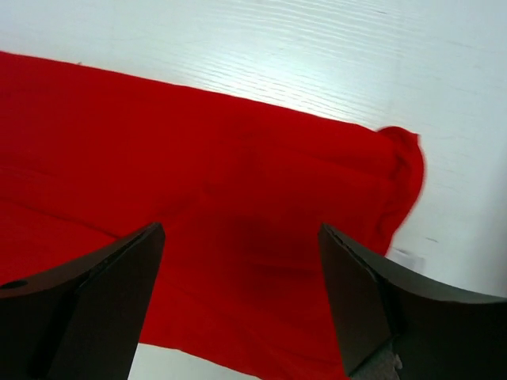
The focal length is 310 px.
Question: lateral offset of the red fabric at pixel x=108, y=153 from the end effector's fingertips. Answer in inches. Tell me briefly.
Answer: 5.0 inches to the left, more or less.

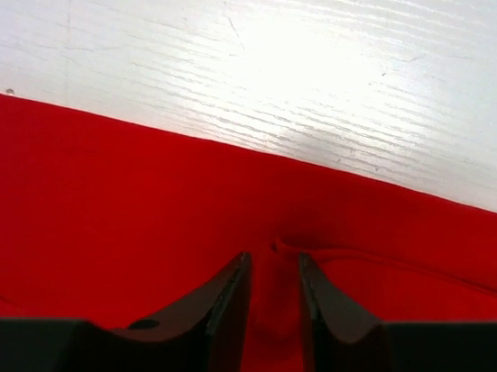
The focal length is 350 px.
Question: lateral offset of the red fabric at pixel x=123, y=215 from the end effector's fingertips. Answer in inches. Tell me briefly.
Answer: 3.0 inches to the left, more or less.

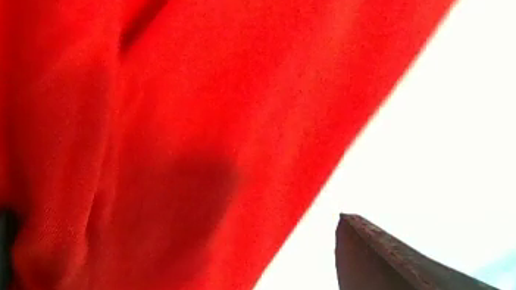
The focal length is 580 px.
Question: lateral offset of the red fabric at pixel x=122, y=22 from the end effector's fingertips. Answer in inches. Tell me briefly.
Answer: 0.5 inches to the left, more or less.

